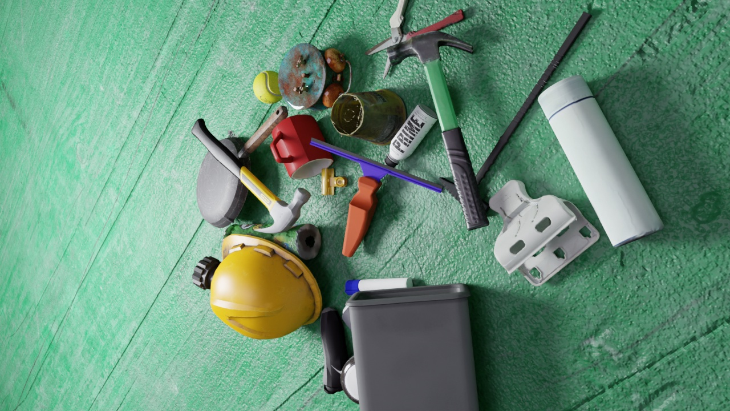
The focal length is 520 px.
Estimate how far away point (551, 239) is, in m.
0.696
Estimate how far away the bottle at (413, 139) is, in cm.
88.1
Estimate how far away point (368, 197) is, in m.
0.909
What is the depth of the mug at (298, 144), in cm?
98.1
